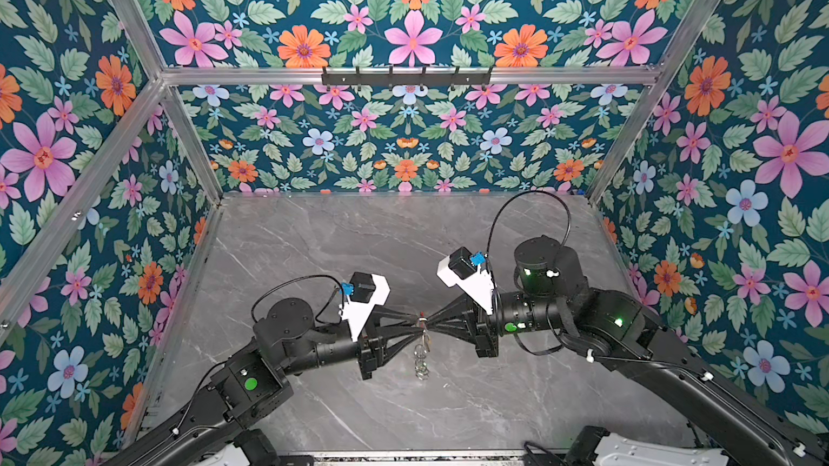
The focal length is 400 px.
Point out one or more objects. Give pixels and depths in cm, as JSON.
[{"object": "black hook rail", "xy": [358, 80], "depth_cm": 93.5}]
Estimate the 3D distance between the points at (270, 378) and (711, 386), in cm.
50.4
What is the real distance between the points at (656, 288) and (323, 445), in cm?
88.3
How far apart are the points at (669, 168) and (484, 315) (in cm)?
74.3
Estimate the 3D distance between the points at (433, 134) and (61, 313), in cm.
91.8
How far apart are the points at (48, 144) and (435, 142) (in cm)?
85.4
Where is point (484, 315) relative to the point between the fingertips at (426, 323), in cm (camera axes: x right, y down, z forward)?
6.9, -2.8, -7.8
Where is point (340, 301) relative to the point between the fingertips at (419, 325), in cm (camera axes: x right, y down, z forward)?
-11.0, -4.9, -7.3
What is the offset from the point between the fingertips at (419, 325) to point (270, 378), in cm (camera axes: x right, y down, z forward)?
-20.1, 5.1, -8.0
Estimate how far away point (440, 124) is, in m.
1.080
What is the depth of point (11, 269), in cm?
59.0
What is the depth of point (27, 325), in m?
0.635
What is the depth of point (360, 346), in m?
0.524
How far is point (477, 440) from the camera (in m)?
0.803
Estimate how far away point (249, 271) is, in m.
1.055
